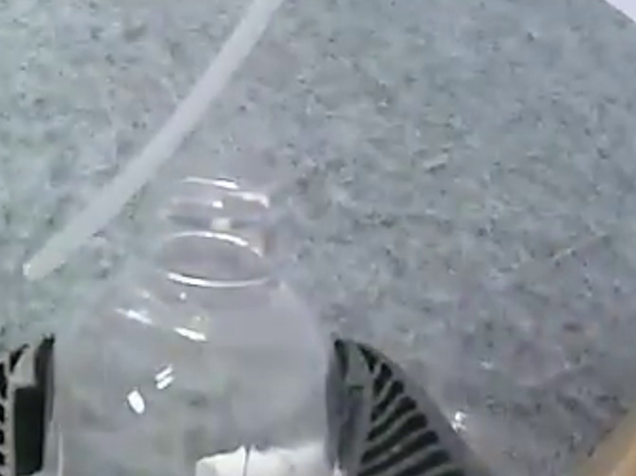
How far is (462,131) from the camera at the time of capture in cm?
38.1

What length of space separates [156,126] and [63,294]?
87mm

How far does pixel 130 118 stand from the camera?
0.33 meters

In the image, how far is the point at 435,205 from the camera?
348mm

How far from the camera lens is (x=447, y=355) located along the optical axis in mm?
303

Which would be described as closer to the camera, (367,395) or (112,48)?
(367,395)

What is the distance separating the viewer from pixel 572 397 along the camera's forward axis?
30.7 cm

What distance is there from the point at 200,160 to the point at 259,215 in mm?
33

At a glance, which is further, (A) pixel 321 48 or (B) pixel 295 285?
(A) pixel 321 48

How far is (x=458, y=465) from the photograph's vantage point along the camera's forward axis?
0.330 feet

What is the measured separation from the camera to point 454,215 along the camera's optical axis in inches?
13.67

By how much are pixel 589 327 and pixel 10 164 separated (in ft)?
0.72

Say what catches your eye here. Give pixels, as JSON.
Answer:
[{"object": "clear plastic bottle", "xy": [194, 287]}]

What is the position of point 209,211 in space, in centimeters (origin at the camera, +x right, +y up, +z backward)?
(-4.0, 1.0, -31.1)

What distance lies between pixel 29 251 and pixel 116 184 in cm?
4.3

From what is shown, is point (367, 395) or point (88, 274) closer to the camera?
point (367, 395)

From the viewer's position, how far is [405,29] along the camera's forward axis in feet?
1.37

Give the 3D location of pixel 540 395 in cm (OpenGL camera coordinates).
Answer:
(7.5, -5.3, -30.4)
